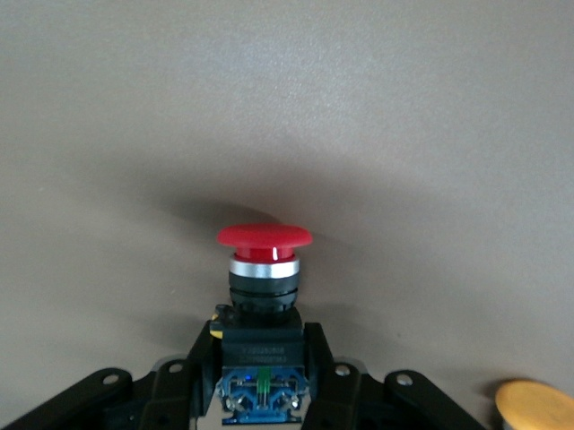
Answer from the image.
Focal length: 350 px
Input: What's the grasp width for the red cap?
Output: roughly 1.6 centimetres
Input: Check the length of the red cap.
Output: roughly 3.4 centimetres
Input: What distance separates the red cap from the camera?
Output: roughly 13.2 centimetres
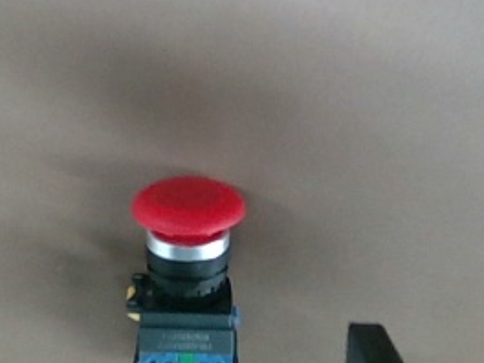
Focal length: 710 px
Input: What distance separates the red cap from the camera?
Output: roughly 23.1 centimetres
